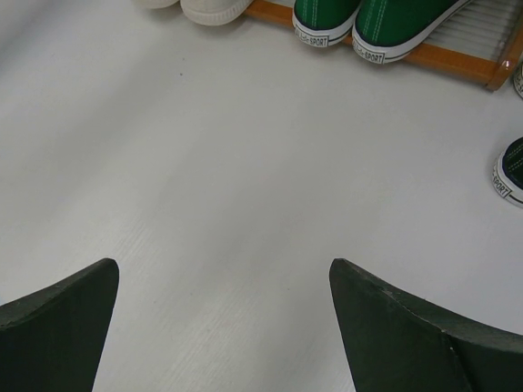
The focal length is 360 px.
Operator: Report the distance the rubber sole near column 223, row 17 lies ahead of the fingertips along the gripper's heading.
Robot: roughly 36.8cm
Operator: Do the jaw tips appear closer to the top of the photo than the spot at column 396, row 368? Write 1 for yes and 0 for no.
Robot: 1
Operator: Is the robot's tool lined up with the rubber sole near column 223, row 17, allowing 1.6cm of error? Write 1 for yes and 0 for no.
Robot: 0
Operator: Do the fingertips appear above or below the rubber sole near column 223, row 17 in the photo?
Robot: below
